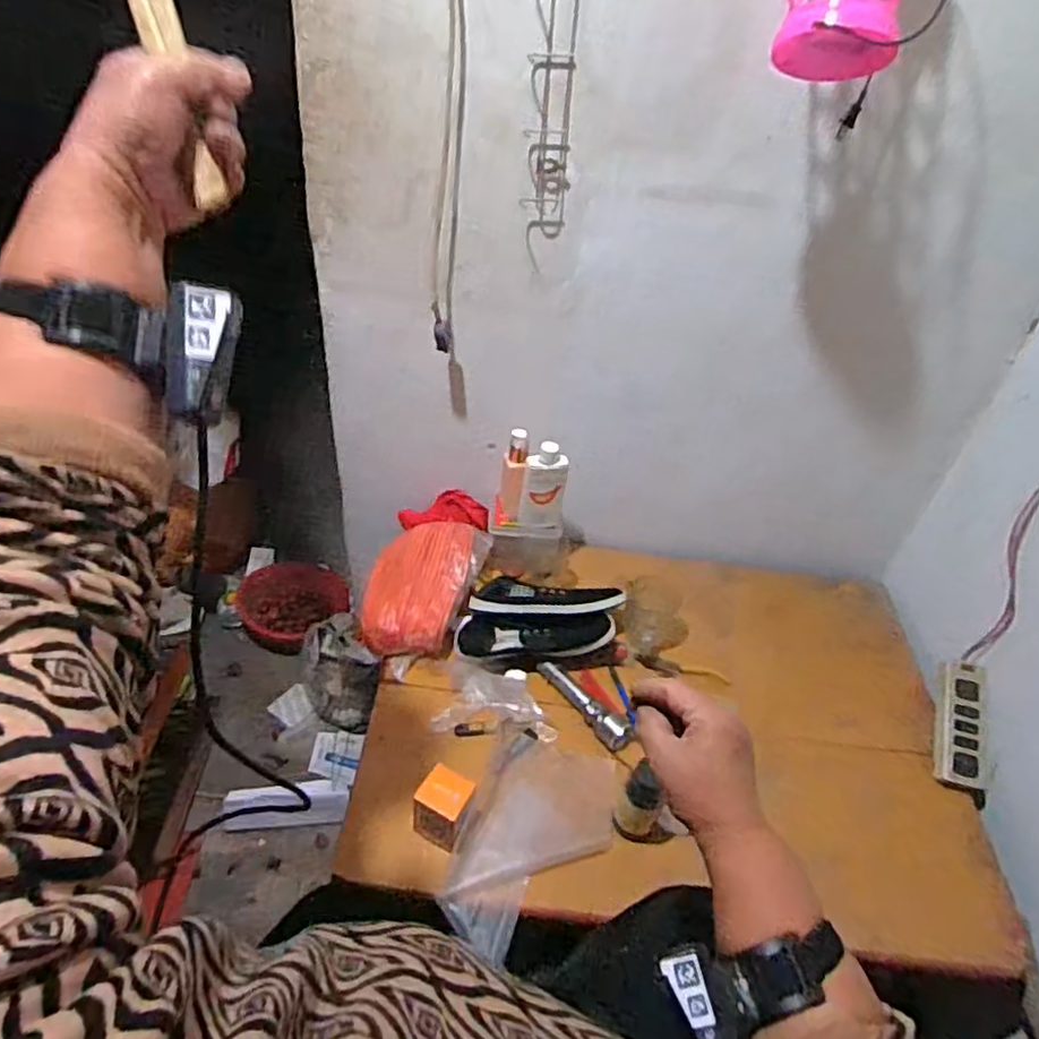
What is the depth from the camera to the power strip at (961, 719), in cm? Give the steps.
Opposite edges: (961, 662), (960, 789)
Actual span across the line of sight ≈ 18.1 cm
Apparent span = √((961 - 960)² + (789 - 662)²) = 127 px
Focal length ≈ 710 px
Distance = focal length × actual span / apparent span = 710 × 18.1 / 127 = 101.2 cm
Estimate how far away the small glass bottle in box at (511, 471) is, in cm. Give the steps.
Opposite edges: (520, 428), (503, 526)
Actual span across the line of sight ≈ 16.1 cm
Apparent span = √((520 - 503)² + (526 - 428)²) = 99 px
Distance = focal length × actual span / apparent span = 710 × 16.1 / 99 = 115.5 cm
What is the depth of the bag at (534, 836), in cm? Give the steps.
Opposite edges: (608, 760), (476, 954)
Actual span across the line of sight ≈ 28.6 cm
Apparent span = √((608 - 476)² + (954 - 760)²) = 235 px
Distance = focal length × actual span / apparent span = 710 × 28.6 / 235 = 86.4 cm
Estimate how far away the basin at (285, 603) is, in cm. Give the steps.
Opposite edges: (235, 608), (350, 608)
Actual span across the line of sight ≈ 26.7 cm
Apparent span = 350 - 235 = 115 px
Distance = focal length × actual span / apparent span = 710 × 26.7 / 115 = 164.8 cm
